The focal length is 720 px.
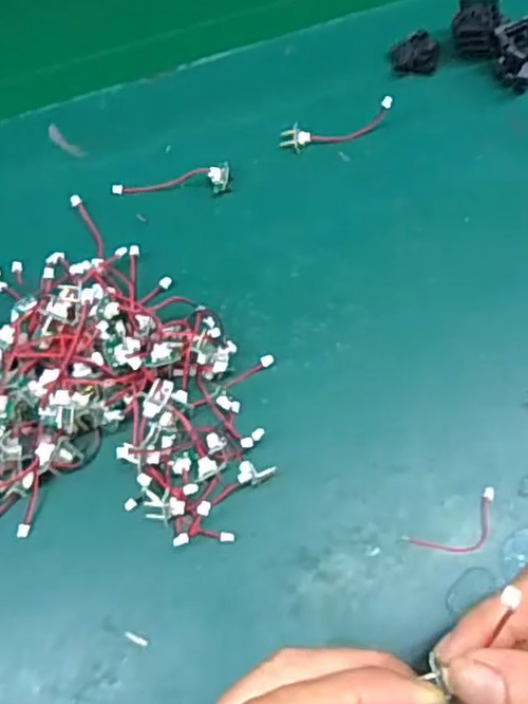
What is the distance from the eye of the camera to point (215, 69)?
1.339 feet

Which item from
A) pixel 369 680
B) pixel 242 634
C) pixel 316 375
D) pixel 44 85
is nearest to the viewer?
pixel 369 680

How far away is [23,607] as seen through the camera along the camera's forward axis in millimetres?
306

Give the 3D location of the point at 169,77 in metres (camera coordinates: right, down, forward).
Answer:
(-0.055, -0.158, 0.409)

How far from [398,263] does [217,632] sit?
18.6 cm

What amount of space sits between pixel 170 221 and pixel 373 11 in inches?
7.39

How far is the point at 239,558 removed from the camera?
303 mm

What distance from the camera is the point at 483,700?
8.28 inches

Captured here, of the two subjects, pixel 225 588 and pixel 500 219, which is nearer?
pixel 225 588

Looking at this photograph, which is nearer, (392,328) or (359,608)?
(359,608)

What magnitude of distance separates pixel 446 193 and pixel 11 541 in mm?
263

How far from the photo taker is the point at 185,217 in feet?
1.216

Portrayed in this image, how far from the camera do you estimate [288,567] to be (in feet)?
0.990

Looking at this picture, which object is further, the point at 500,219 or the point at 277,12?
the point at 277,12

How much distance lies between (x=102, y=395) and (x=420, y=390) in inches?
5.57

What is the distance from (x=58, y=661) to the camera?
0.976 feet

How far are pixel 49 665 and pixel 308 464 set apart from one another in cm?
12.9

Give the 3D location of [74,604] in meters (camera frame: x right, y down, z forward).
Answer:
(-0.077, 0.102, 0.305)

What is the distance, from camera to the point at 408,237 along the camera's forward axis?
1.174 ft

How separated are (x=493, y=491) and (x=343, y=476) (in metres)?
0.064

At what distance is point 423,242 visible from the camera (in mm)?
355

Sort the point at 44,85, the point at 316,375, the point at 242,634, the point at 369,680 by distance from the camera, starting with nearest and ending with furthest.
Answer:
1. the point at 369,680
2. the point at 242,634
3. the point at 316,375
4. the point at 44,85

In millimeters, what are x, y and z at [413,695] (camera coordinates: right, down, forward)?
(44, 100, 214)
